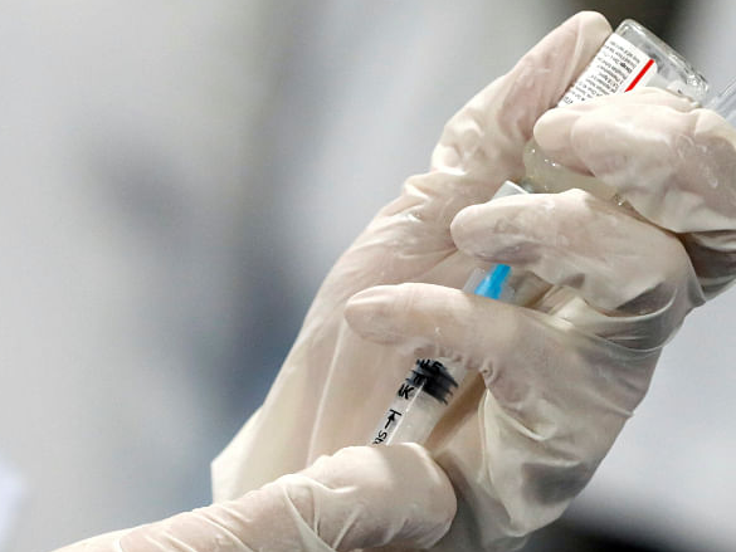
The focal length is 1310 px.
The photo places the white latex glove at (497, 341) at a depth of 12 in.
